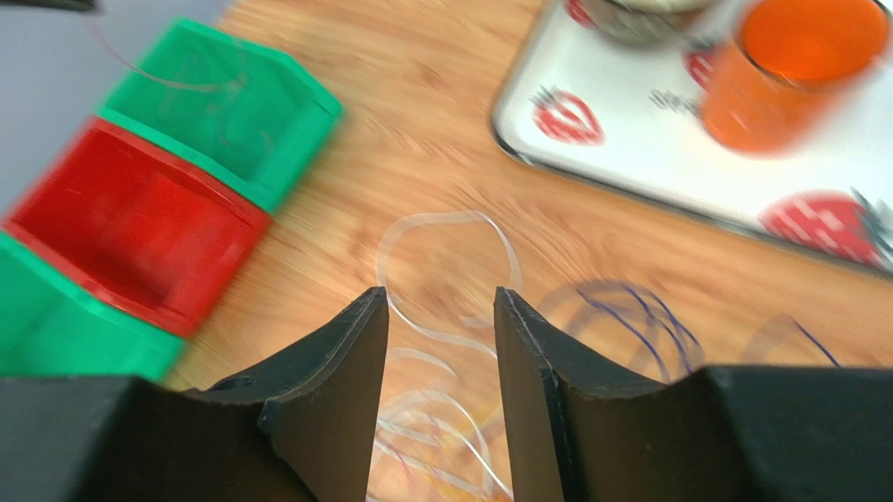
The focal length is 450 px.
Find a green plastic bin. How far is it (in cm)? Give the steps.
Pixel: (246, 120)
Endpoints: (146, 58), (315, 154)
Span in the image = sqrt((315 - 146)^2 + (154 - 58)^2) = 194 px
Physical span: about 18.5 cm
Distance from the camera = focal length * physical span / span in the image = 450 * 18.5 / 194 = 42.9 cm
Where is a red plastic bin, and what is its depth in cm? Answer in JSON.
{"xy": [137, 225], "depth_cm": 44.3}
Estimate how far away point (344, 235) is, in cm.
39.8
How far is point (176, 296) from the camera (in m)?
0.356
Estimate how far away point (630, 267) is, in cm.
34.3
